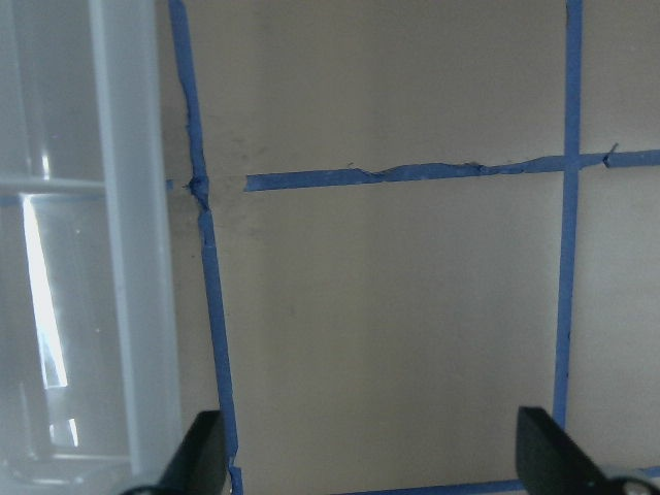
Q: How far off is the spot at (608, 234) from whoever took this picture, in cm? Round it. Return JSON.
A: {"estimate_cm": 32}
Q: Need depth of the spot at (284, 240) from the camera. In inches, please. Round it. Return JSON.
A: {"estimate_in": 12}
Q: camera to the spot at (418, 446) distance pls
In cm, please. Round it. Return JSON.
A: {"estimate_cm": 35}
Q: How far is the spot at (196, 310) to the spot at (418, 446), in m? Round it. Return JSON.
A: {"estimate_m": 0.19}
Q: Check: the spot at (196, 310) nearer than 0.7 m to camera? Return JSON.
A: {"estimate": true}
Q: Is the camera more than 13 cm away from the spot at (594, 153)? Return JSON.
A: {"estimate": true}
